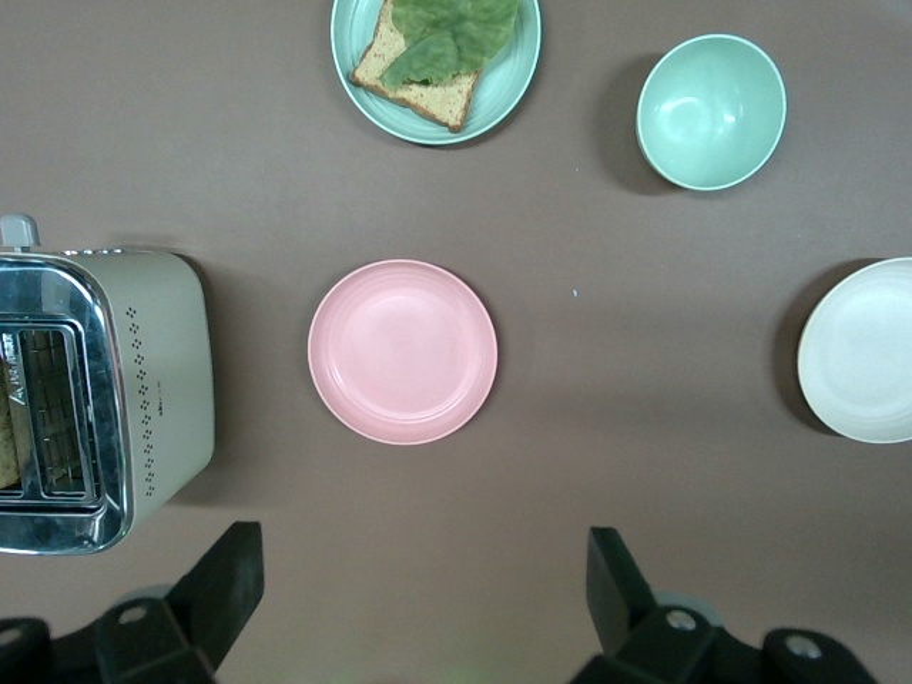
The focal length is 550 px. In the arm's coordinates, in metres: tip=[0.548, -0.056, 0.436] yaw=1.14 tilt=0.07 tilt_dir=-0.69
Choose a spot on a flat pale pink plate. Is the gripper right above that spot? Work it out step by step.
Flat pale pink plate: pixel (403, 349)
Where the gripper would land: (458, 342)
Error right in the picture ~ -0.058 m
Error up in the picture ~ -0.007 m
Picture right, in the arm's axes = (cos(yaw), sin(yaw)) = (cos(1.14), sin(1.14)) = (0.418, 0.909)
Picture up, in the arm's axes = (-sin(yaw), cos(yaw)) = (-0.909, 0.418)
Move = error right * picture right + error up * picture up = -0.058 * (0.418, 0.909) + (-0.007) * (-0.909, 0.418) = (-0.018, -0.056) m
New position = tip + move = (0.548, -0.056) + (-0.018, -0.056) = (0.530, -0.112) m
Length of the move = sqrt((-0.018)**2 + (-0.056)**2) = 0.059 m
Lined up (within 0.02 m)? 0.059 >= 0.02, so no
